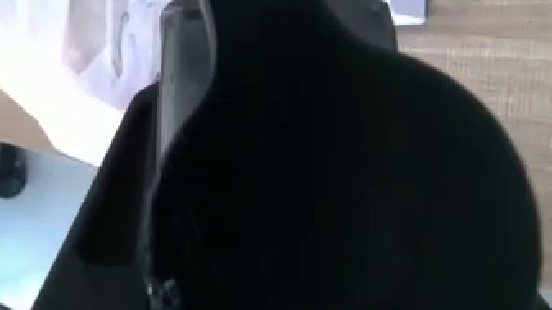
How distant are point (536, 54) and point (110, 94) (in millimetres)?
277

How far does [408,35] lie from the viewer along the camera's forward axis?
1.028 feet

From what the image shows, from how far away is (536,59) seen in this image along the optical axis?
11.12 inches

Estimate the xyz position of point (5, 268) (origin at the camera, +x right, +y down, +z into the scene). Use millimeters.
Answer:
(-1139, 480, 2161)

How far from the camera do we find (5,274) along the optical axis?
2.170 m

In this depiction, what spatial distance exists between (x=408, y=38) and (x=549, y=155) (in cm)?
9.4

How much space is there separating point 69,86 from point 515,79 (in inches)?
11.22

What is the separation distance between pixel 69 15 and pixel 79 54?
0.039 m

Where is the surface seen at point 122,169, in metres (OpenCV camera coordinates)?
(-0.027, 0.003, 0.093)

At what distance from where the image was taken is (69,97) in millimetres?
372

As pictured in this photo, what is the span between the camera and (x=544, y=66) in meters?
0.281

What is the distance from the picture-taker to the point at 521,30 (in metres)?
0.283

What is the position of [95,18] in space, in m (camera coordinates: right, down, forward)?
(-0.162, -0.122, 0.461)

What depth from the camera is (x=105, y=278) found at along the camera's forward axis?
0.076 meters

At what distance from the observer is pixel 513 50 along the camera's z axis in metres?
0.287

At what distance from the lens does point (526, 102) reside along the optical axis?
0.949 ft
